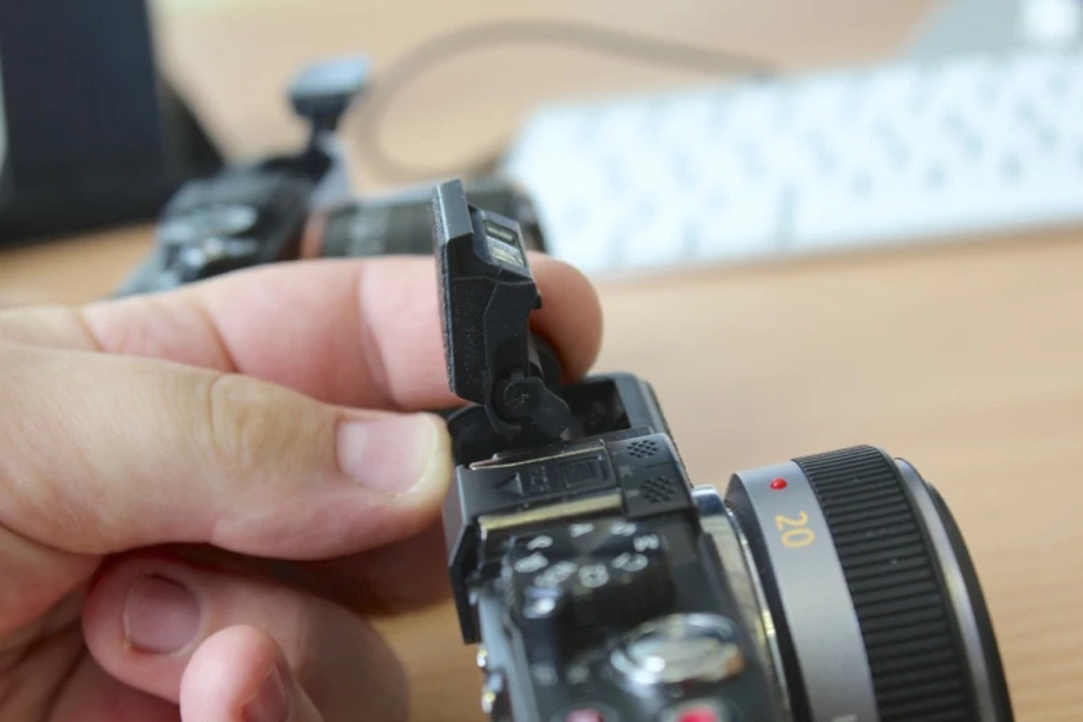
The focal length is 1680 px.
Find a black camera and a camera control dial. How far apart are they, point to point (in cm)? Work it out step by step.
Black camera: at (303, 199), depth ≈ 38.2 cm
Camera control dial: at (587, 581), depth ≈ 22.9 cm
Gap in the image plane ≈ 9.0 cm
Depth gap = 38.2 - 22.9 = 15.3 cm
Total distance = sqrt(gap in the image plane^2 + depth gap^2) = sqrt(9.0^2 + 15.3^2) = 17.8 cm
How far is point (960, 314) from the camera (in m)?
0.365
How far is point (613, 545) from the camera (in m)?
0.236
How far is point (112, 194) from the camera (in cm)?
44.7
